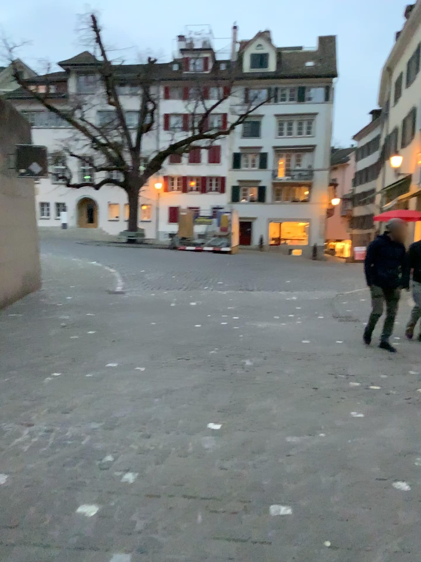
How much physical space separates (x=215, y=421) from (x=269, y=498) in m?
1.00

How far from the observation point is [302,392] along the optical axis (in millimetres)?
4121

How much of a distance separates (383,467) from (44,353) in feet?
11.1

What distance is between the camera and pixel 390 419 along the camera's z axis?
11.9ft

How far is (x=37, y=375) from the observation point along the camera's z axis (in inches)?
163

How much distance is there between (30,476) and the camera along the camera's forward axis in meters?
2.50

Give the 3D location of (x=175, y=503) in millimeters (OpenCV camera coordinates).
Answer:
(-173, 1153, 2346)

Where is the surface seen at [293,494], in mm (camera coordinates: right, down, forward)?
(452, 1176, 2488)

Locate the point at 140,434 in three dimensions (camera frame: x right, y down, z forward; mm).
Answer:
(-464, 1068, 3098)

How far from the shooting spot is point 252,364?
192 inches

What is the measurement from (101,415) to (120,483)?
0.95 m

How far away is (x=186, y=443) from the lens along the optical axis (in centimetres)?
302

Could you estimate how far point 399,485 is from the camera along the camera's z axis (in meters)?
2.66

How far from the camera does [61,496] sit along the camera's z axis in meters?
2.34

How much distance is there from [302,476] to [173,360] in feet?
7.81

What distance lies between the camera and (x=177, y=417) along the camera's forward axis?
3432 mm
